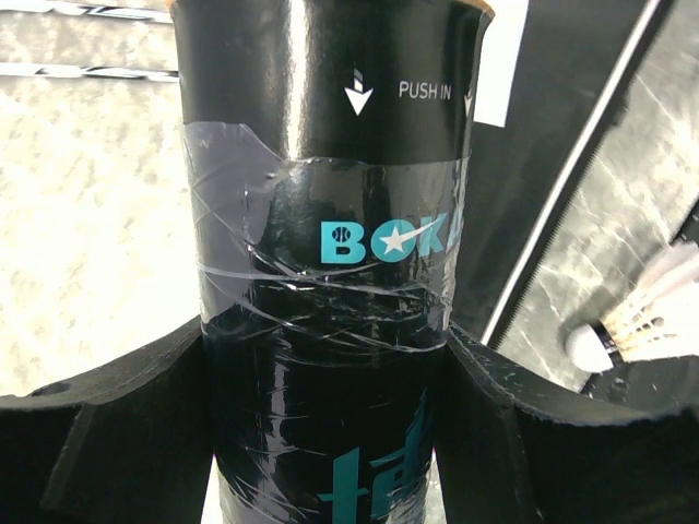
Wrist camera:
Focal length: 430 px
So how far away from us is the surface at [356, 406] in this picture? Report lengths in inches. 3.4 inches
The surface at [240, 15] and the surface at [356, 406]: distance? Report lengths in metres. 0.074 metres
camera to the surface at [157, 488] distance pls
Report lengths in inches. 3.3 inches
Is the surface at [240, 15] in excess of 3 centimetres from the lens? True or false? true
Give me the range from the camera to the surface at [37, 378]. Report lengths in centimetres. 27.9 centimetres
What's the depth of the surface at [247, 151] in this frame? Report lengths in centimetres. 7.5 centimetres
